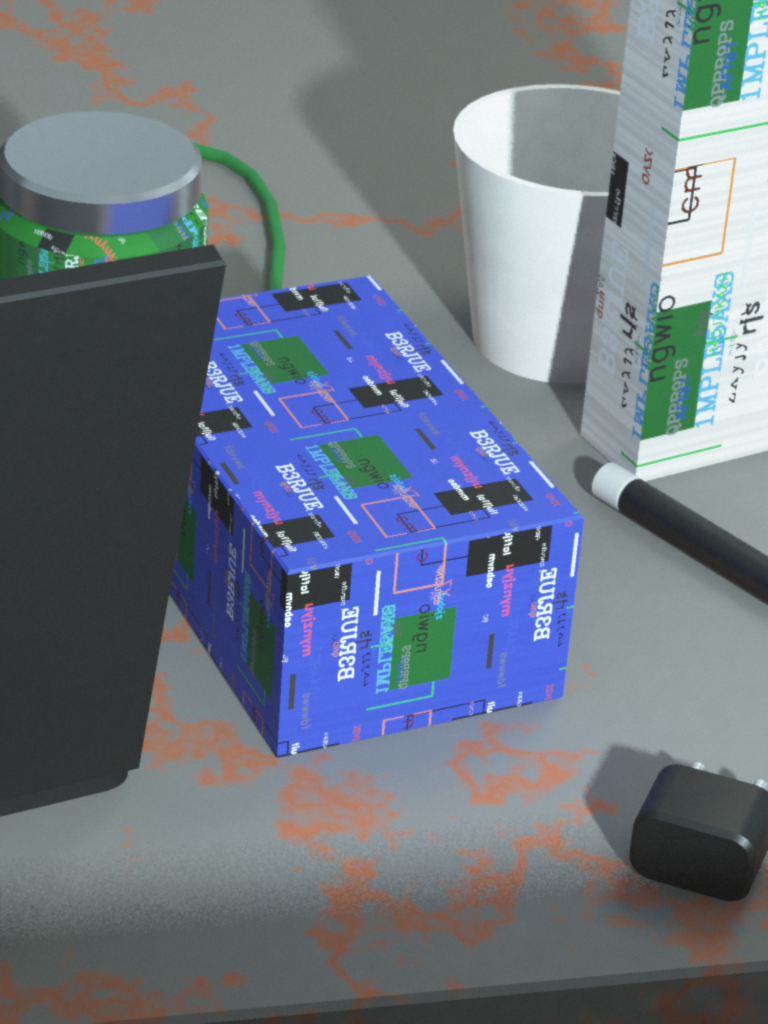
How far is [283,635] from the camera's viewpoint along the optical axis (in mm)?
885

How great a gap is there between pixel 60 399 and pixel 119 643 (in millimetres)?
103

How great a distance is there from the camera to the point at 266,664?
2.961 feet

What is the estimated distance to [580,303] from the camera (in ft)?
3.552

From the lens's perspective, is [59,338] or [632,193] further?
[632,193]

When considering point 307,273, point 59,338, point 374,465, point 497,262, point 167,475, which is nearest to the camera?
point 59,338

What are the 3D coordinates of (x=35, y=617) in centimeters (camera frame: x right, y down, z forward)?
(-9.3, 2.8, 81.9)

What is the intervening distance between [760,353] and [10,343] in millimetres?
378

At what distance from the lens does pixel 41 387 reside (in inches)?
29.77

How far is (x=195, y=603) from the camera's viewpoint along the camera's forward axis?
0.954 metres

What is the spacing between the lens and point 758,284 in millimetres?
1032

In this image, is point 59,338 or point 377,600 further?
point 377,600

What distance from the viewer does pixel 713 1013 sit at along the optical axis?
2.789ft

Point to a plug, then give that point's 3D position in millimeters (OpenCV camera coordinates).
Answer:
(701, 832), at (88, 89, 856)

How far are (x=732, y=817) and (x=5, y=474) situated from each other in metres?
0.231

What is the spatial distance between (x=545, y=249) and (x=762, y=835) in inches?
11.07

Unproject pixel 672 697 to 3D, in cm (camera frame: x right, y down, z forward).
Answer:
(8.9, 5.7, 94.8)

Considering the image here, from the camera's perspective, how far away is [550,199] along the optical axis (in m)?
1.055
